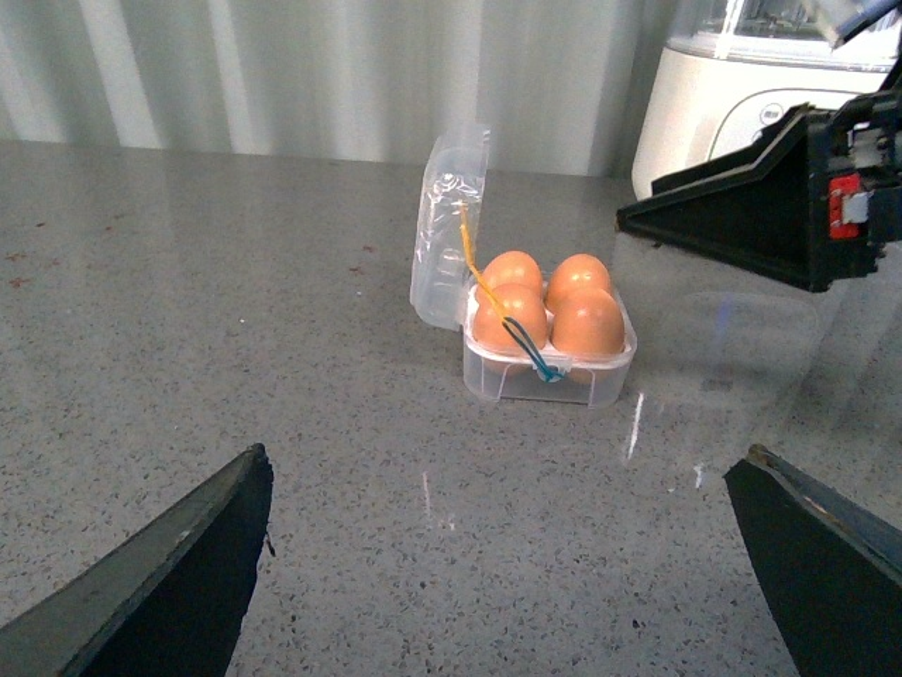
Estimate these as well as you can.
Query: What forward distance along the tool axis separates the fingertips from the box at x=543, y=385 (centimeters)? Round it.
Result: 19 centimetres
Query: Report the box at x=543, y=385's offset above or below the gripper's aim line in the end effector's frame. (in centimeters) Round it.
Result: down 11 centimetres
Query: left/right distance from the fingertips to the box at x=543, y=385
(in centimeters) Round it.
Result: right 4 centimetres
